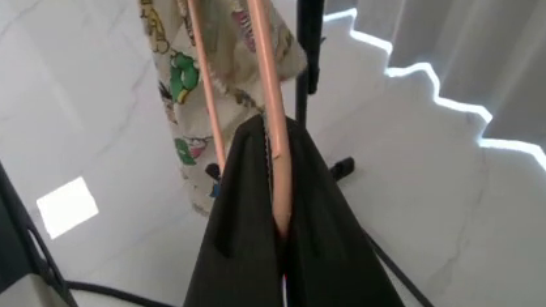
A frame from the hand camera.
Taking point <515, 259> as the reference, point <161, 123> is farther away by 0.23 m.
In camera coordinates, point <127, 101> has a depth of 1.40 m.
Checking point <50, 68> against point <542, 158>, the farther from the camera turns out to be point <50, 68>.
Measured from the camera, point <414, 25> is 1.32 m away.
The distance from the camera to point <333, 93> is 1.44 m.
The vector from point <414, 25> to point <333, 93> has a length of 0.32 m.
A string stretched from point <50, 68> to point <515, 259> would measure 1.61 m.
